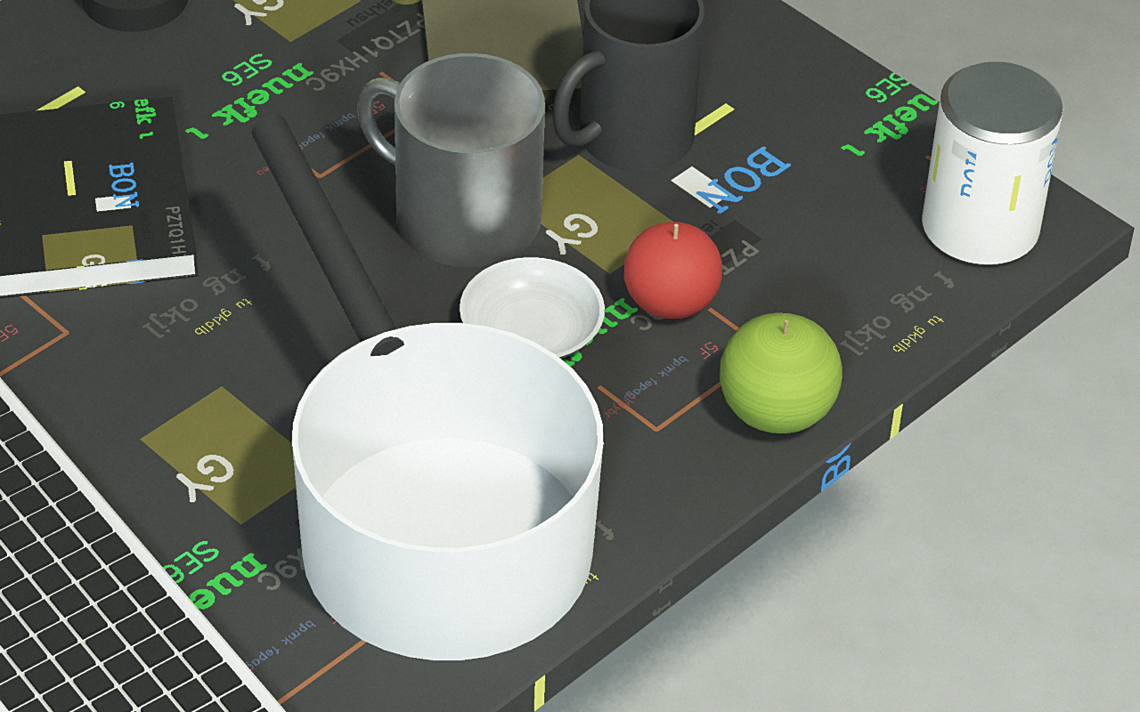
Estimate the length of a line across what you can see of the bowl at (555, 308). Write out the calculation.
Real size ≈ 8.4 cm
Opposite edges: (473, 278), (601, 325)
Size in pixels = √((601 - 473)² + (325 - 278)²) = 136 px
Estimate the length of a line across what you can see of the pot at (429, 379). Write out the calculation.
Real size ≈ 14.8 cm
Opposite edges: (303, 395), (566, 363)
Size in pixels = √((566 - 303)² + (395 - 363)²) = 265 px
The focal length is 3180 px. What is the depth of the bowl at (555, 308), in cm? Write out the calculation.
Depth = focal length · real size / size in pixels = 3180 · 8.4 / 136 = 196.4 cm
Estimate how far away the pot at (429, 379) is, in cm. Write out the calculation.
Depth = focal length · real size / size in pixels = 3180 · 14.8 / 265 = 177.6 cm
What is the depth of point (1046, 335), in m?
2.811
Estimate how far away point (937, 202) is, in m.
1.959
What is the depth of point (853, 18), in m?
3.105
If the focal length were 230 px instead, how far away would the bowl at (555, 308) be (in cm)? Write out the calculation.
Depth = focal length · real size / size in pixels = 230 · 8.4 / 136 = 14.2 cm
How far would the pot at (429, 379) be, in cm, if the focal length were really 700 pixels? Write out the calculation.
Depth = focal length · real size / size in pixels = 700 · 14.8 / 265 = 39.1 cm
